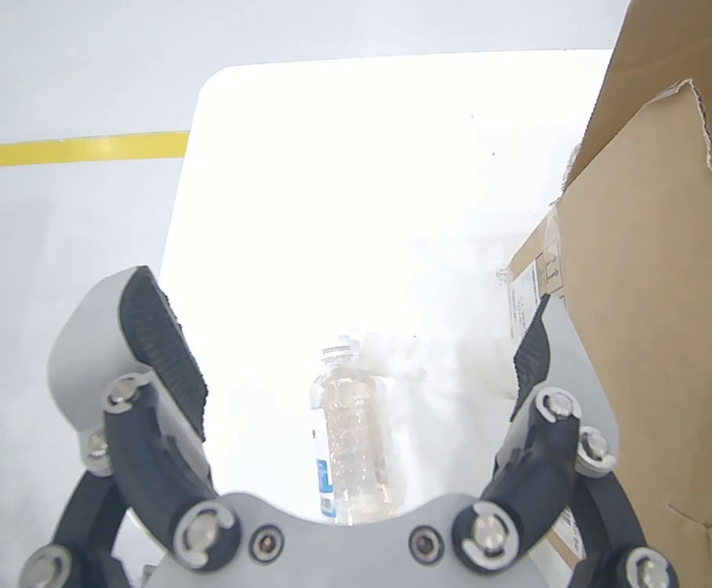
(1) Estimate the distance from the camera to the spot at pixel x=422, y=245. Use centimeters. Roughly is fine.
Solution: About 41 cm.
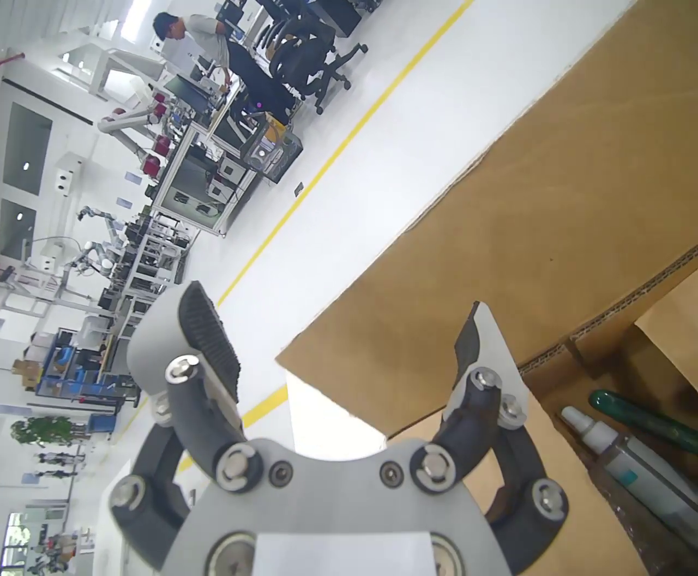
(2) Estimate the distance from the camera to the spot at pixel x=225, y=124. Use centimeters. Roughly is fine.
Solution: About 249 cm.
